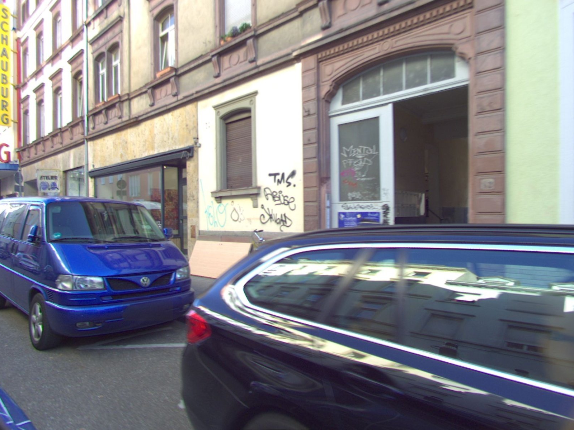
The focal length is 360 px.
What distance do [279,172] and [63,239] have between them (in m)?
4.02

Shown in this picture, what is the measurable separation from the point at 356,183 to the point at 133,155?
24.0 feet

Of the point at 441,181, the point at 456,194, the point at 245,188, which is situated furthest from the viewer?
the point at 456,194

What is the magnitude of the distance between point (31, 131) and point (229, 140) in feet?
52.1

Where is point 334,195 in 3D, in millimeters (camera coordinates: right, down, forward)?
(865, -355, 6596)

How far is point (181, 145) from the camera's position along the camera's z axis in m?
9.31

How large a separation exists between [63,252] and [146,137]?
23.8 ft

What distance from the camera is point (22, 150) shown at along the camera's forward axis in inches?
748

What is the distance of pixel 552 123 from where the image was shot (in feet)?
14.4

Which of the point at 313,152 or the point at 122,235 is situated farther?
the point at 313,152

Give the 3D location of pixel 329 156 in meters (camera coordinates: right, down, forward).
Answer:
(0.77, -1.06, 6.57)

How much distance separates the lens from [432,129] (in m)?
11.2

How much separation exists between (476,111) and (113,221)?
18.8 ft

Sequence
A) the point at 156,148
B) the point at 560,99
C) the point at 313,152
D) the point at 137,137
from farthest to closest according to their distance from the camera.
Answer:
the point at 137,137 → the point at 156,148 → the point at 313,152 → the point at 560,99

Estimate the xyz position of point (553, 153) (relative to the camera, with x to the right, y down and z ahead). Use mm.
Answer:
(3212, -717, 4392)

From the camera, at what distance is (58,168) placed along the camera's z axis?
51.2 feet

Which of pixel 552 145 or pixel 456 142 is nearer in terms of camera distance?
pixel 552 145

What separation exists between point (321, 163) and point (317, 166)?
113mm

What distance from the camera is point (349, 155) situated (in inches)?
290

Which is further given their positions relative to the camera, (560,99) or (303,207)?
(303,207)

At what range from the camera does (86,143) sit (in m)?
13.3

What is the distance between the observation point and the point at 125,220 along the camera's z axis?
239 inches

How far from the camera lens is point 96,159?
12770 mm
